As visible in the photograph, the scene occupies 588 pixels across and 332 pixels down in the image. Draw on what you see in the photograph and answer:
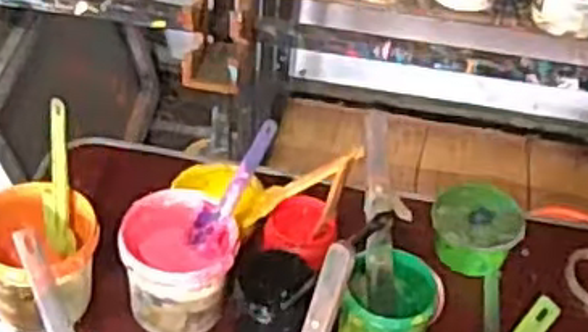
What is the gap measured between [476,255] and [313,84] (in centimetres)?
119.0

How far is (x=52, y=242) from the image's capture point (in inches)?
40.84

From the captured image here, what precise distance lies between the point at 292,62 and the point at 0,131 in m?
0.92

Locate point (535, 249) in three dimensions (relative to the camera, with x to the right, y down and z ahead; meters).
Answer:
(0.306, 0.105, 1.163)

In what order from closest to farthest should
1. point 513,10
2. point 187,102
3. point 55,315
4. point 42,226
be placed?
point 55,315 < point 42,226 < point 513,10 < point 187,102

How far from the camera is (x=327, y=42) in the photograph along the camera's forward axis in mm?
1376

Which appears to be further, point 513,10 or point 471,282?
point 513,10

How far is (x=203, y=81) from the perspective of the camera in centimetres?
133.9

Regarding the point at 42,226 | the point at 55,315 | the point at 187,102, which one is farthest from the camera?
the point at 187,102

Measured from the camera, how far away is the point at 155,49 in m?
2.25

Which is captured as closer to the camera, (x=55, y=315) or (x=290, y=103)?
(x=55, y=315)

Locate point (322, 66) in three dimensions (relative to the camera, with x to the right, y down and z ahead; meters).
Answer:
(0.071, -0.242, 2.261)

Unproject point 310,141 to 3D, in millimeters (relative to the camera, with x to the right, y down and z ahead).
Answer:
(39, -60, 2209)

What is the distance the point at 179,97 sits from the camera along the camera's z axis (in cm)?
226.5

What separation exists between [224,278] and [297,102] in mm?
1367

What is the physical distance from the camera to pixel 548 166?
2.01 m

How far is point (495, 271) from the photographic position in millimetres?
1147

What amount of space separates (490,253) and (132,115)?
3.441 feet

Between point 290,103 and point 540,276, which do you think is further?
point 290,103

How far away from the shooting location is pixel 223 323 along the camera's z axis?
1041 mm

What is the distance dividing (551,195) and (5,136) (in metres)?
1.14

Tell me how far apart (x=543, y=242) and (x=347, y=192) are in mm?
295

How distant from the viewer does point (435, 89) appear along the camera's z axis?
222.6 centimetres
